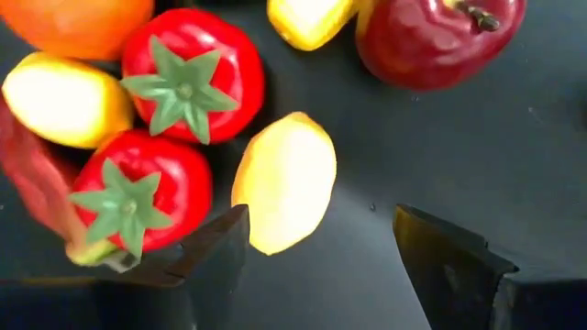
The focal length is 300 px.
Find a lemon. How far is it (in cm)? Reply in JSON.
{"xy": [284, 179], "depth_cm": 16.2}
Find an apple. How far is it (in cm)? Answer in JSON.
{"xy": [431, 37], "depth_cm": 13.3}
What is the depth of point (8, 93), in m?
0.163
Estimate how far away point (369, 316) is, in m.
0.234
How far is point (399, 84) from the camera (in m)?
0.161
